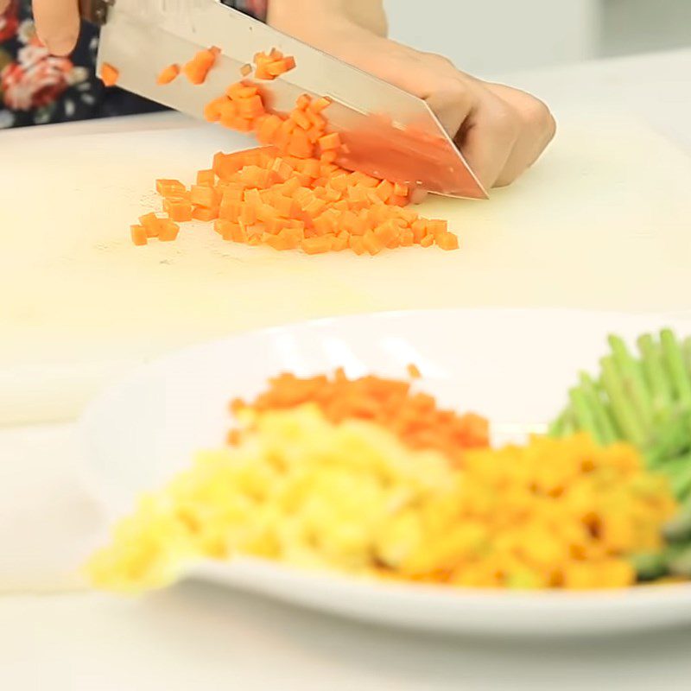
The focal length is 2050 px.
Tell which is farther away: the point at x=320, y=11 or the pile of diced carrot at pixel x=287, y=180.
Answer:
The point at x=320, y=11
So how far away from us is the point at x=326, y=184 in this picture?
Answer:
Roughly 870 millimeters
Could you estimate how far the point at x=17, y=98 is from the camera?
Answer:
Roughly 1068 millimeters
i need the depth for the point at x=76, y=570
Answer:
Roughly 536 millimeters
